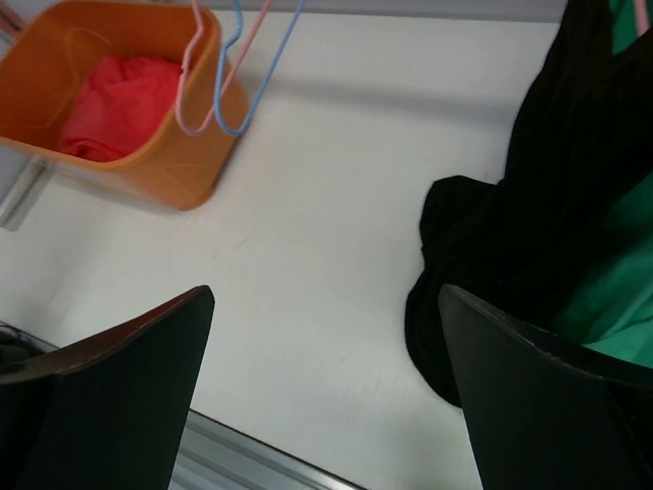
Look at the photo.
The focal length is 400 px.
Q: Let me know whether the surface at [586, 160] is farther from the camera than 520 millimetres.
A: no
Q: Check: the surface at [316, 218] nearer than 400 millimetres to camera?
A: no
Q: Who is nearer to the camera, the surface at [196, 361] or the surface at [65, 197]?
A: the surface at [196, 361]
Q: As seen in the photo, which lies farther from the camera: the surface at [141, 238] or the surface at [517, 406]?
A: the surface at [141, 238]
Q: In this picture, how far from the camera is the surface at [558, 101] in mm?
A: 331 millimetres
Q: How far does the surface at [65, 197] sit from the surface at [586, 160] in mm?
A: 796 millimetres
